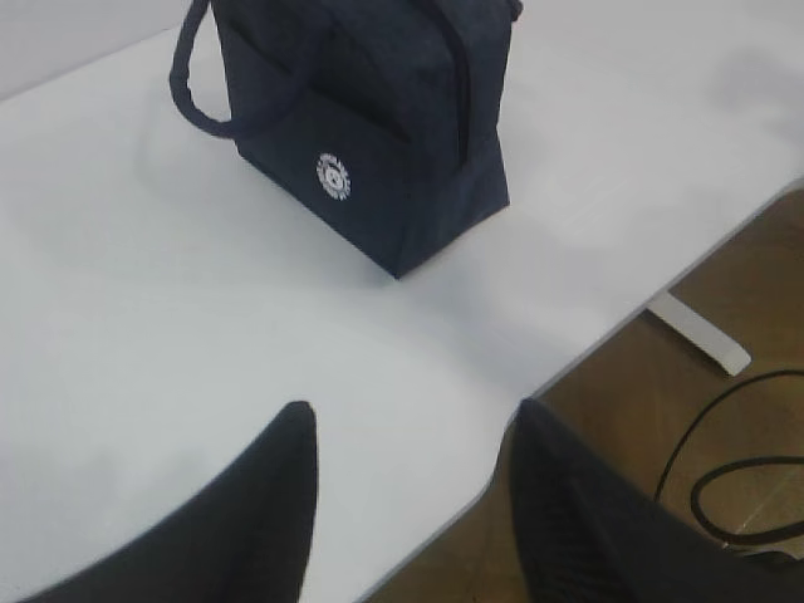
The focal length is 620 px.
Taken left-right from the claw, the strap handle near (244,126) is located 10.3cm left.
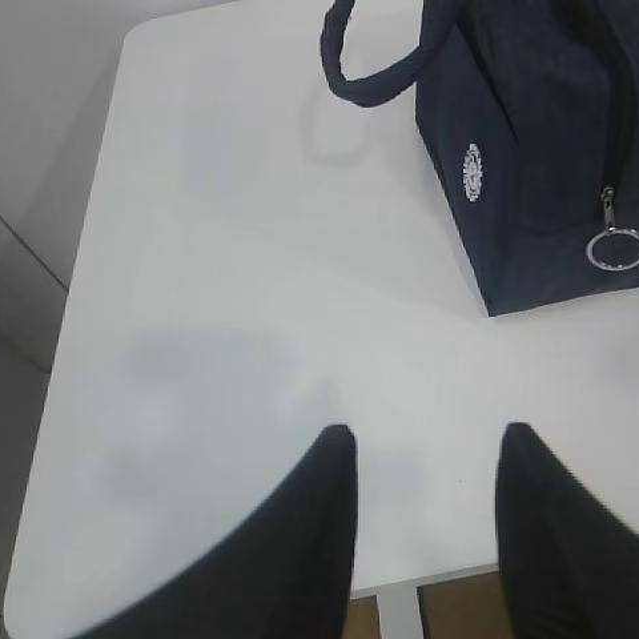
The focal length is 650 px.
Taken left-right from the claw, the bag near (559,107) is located 6.4cm right.
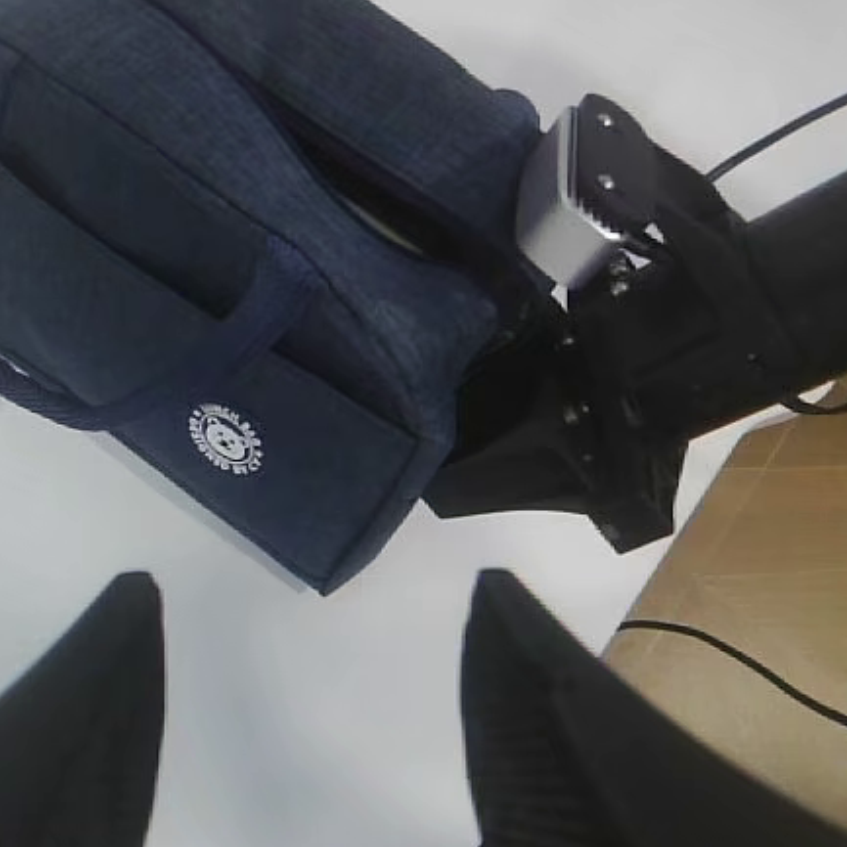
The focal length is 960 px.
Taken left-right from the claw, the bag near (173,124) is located 3.6cm left.
